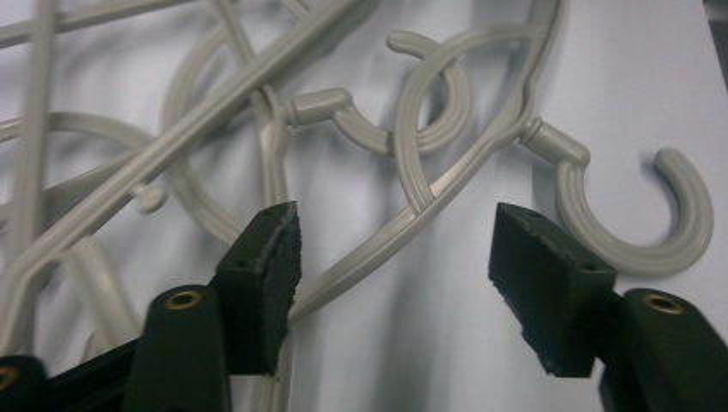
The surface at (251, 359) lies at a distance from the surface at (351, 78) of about 0.16 metres.
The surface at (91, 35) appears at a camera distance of 0.22 metres.
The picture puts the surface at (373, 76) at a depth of 0.20 metres.
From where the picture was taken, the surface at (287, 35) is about 0.18 metres away.
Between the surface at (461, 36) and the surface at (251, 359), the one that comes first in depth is the surface at (251, 359).
